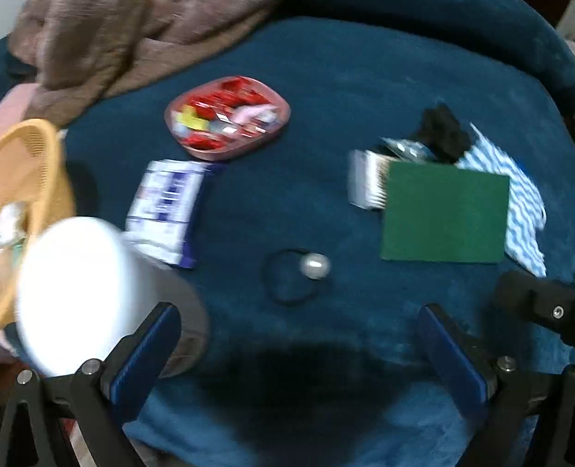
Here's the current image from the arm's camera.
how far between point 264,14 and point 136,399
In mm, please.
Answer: 598 mm
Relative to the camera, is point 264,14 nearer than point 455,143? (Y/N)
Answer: N
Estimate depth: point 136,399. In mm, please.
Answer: 70 mm
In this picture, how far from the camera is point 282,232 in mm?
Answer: 285 mm
